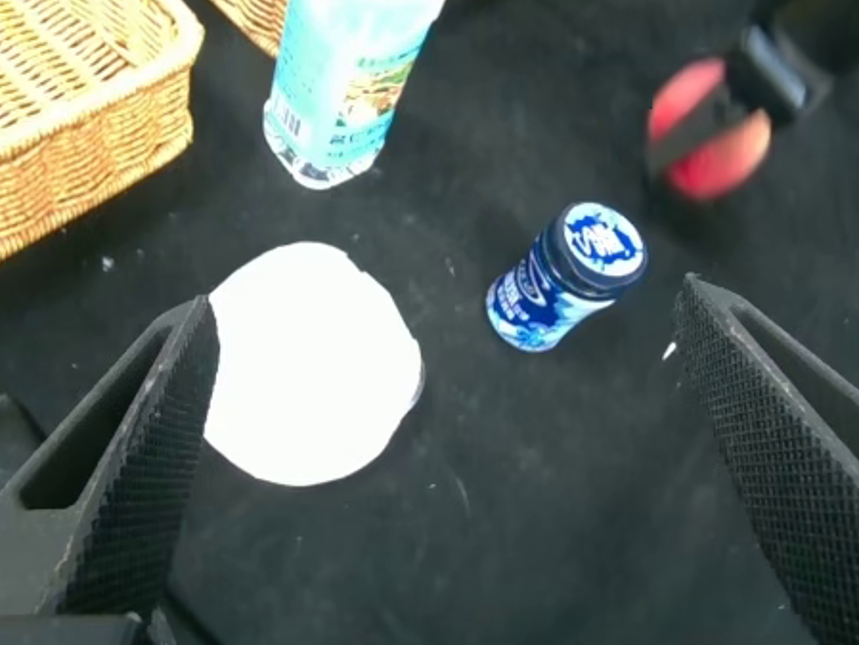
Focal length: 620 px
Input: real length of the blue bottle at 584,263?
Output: Roughly 8.7 cm at its longest.
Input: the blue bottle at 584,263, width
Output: The blue bottle at 584,263: about 4.3 cm.
